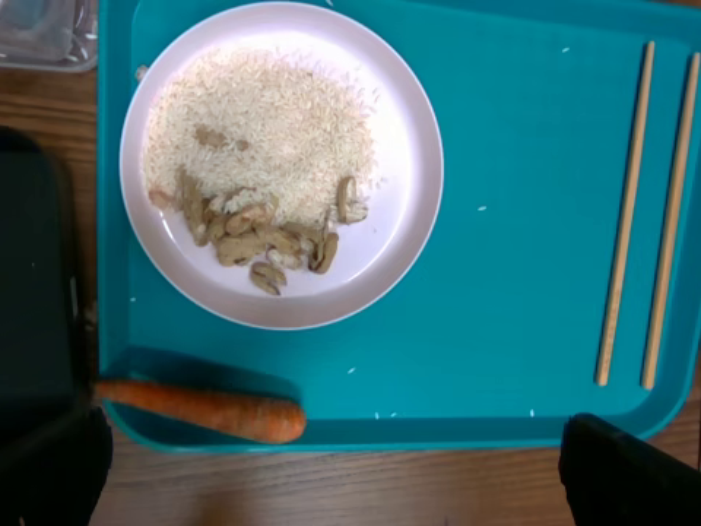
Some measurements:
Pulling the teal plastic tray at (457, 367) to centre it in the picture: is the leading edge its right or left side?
left
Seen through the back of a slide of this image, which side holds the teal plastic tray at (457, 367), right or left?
left
